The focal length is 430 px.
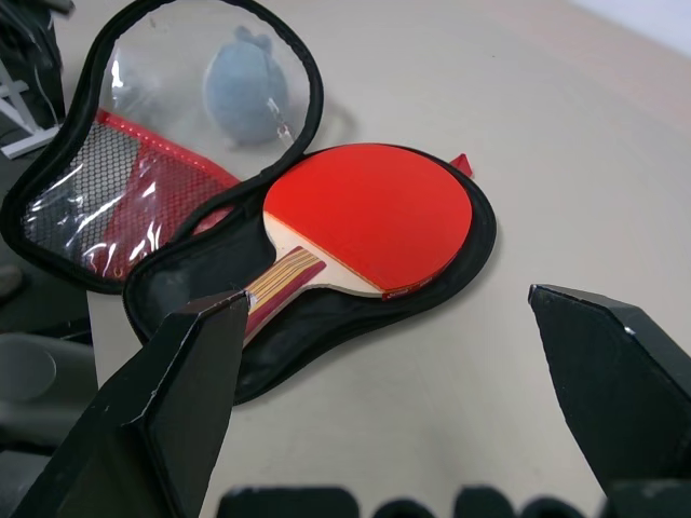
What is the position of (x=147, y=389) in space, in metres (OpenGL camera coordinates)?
(-0.029, -0.019, -0.061)

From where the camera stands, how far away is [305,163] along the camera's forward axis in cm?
33.3

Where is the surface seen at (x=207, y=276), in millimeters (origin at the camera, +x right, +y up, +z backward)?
(-85, -10, -265)

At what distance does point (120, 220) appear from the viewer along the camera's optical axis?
295 millimetres

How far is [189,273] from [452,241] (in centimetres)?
17.5

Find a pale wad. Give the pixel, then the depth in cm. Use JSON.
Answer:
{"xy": [246, 82], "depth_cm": 33.9}

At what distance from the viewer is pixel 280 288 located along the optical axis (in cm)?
25.5

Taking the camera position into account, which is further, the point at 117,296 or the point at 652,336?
the point at 117,296

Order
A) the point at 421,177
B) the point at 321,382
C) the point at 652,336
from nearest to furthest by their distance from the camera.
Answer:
the point at 652,336
the point at 321,382
the point at 421,177

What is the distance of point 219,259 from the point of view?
274 millimetres

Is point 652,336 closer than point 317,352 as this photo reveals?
Yes

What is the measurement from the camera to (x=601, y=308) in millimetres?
77

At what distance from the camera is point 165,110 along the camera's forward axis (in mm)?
378

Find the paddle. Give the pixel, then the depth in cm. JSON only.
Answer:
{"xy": [356, 221], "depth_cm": 29.7}

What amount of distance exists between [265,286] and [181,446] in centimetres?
19.3

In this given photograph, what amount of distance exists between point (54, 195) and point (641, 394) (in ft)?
1.17

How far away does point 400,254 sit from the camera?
27.9cm

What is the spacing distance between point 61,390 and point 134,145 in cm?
25.9

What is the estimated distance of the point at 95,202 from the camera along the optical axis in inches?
11.90
